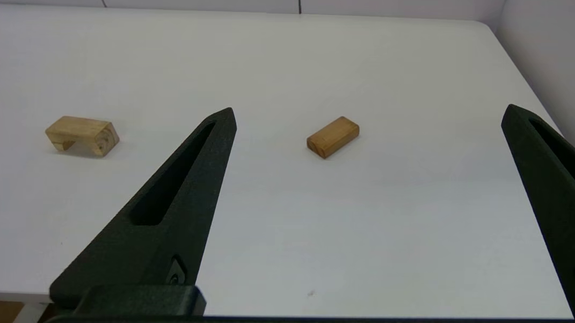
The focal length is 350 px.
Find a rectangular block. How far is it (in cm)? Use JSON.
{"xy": [333, 137], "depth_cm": 38.6}
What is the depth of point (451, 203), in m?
0.337
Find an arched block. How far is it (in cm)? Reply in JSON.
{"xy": [81, 136], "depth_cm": 35.6}
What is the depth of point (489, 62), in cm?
55.4
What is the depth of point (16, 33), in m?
0.601
